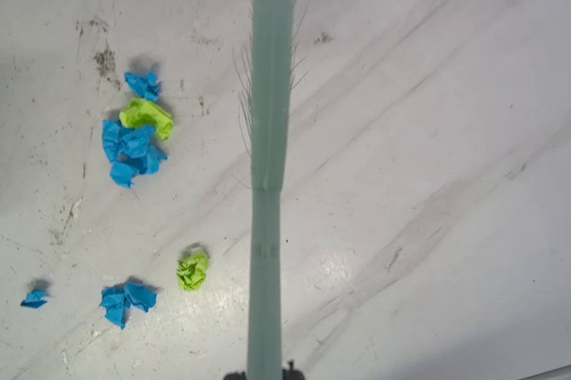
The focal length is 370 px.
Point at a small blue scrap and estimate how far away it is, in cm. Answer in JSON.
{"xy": [132, 294], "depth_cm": 28.7}
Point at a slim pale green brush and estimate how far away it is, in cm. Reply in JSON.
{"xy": [268, 123], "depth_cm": 9.3}
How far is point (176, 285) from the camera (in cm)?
29.6
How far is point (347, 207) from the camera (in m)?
0.288
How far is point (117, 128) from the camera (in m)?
0.258
